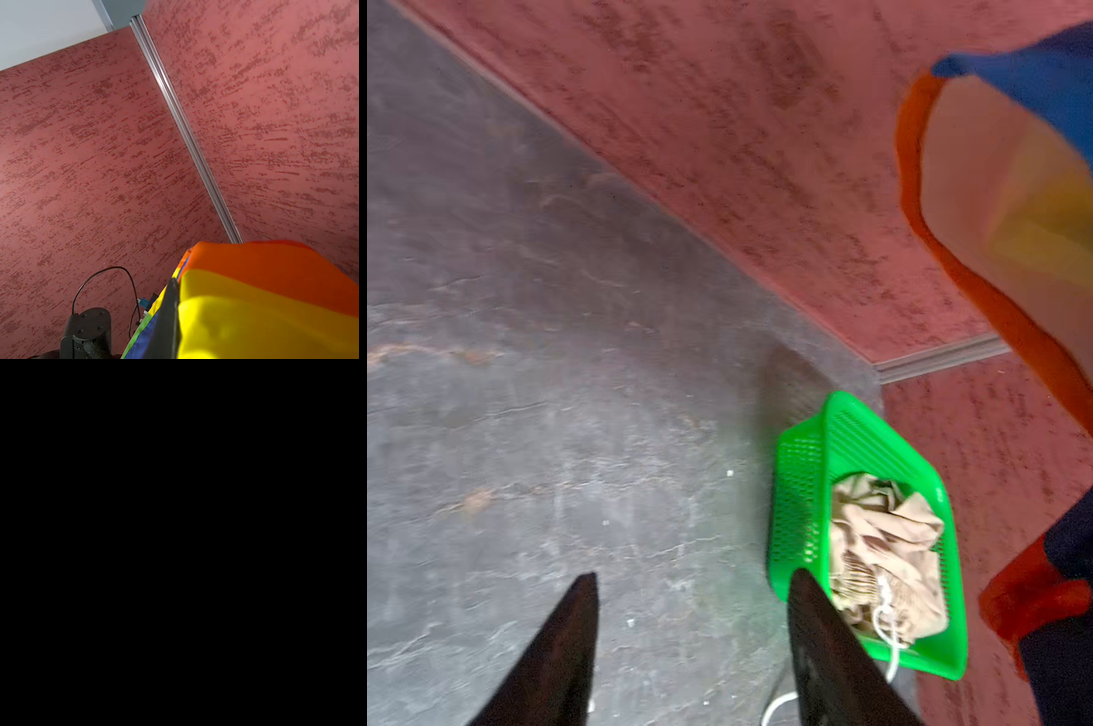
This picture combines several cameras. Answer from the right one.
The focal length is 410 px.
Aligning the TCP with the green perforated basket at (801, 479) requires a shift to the right.
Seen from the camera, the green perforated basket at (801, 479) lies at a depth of 47.4cm.
